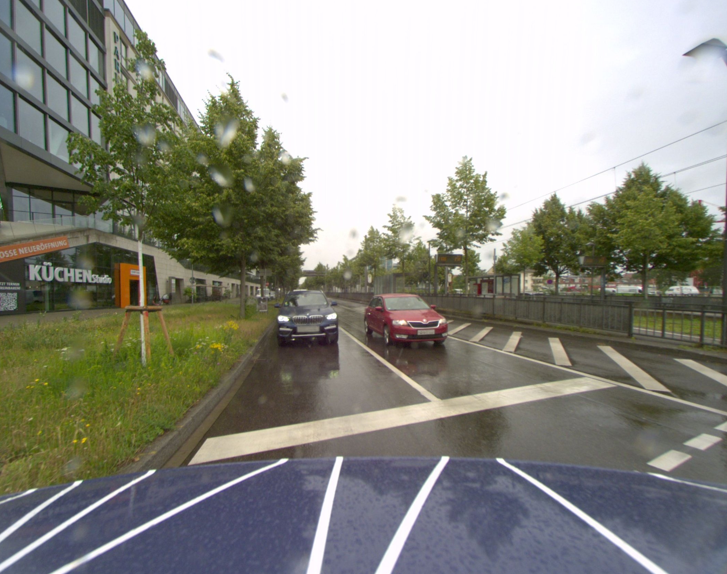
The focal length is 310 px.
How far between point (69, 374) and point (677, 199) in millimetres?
40855

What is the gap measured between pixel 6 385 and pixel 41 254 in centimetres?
2114

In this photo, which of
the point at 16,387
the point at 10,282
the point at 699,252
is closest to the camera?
the point at 16,387

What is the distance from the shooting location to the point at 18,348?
6.27 meters

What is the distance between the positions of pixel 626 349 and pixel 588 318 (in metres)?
1.91

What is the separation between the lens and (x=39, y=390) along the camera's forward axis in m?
3.72

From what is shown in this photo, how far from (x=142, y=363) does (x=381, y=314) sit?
21.0ft

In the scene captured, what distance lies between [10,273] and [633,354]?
2776cm

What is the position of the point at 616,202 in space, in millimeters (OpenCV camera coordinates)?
(23665, -7907, 31933)

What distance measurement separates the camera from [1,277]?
15750mm

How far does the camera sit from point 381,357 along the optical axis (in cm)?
883

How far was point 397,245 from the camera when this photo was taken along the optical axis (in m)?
26.0

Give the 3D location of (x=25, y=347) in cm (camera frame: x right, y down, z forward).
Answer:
(-749, 133, 631)

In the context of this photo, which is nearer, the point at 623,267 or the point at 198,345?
the point at 198,345

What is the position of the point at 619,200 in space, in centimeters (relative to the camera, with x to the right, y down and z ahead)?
(2293, -773, 3055)

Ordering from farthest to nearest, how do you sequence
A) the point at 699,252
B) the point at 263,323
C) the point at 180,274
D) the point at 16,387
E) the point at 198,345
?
the point at 180,274 > the point at 699,252 > the point at 263,323 > the point at 198,345 > the point at 16,387

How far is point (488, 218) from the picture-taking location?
52.1 ft

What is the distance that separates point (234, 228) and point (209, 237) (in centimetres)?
113

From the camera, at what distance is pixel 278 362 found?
300 inches

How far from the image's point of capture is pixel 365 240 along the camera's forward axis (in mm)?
41697

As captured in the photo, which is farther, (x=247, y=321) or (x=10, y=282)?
(x=10, y=282)

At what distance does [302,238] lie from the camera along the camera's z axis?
939 inches

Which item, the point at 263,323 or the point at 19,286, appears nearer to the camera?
the point at 263,323
